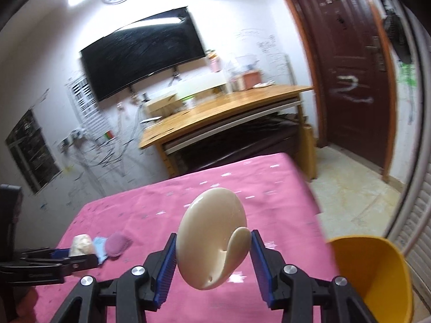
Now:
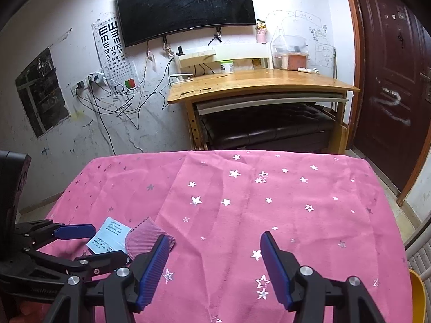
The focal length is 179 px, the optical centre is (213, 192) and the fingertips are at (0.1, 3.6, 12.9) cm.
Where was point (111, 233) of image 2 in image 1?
[97, 244]
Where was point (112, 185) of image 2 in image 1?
[98, 218]
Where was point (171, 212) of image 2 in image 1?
[134, 227]
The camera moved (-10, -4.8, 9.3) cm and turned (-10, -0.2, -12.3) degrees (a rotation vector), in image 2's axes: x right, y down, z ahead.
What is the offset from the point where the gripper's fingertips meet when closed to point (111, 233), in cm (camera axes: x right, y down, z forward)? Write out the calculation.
In image 1: (97, 244)
Lens distortion: large, but it has little effect on this depth
Without the rotation = (97, 244) rotated by (10, 0.2, 12.3) degrees = (96, 187)
Parallax in y = 187 - 233 = -46 px
Pixels from centre = 187 - 192 = -5 px
Depth = (focal length × move down - pixels from centre × move ahead) / parallax = (179 × (-4.8) - (-5) × 9.3) / (-46) = (-859.2 - (-46.5)) / (-46) = -812.7 / (-46) = 17.7 cm
Right of the camera ≈ -11.7 cm
Down from the camera ≈ 4.8 cm
From the fingertips = (right, down, depth) - fingertips = (-11.7, 4.8, 17.7) - (0.1, 3.6, 12.9) = (-11.8, 1.2, 4.8) cm
Between the fingers? no
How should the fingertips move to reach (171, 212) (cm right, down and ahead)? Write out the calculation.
In image 1: (134, 227)
Lens distortion: too large to triangulate
Depth by eye ≈ 20.5 cm
Right of the camera ≈ -5.0 cm
Down from the camera ≈ 2.4 cm
From the fingertips = (right, down, depth) - fingertips = (-5.0, 2.4, 20.5) - (0.1, 3.6, 12.9) = (-5.1, -1.2, 7.6) cm
Between the fingers? no
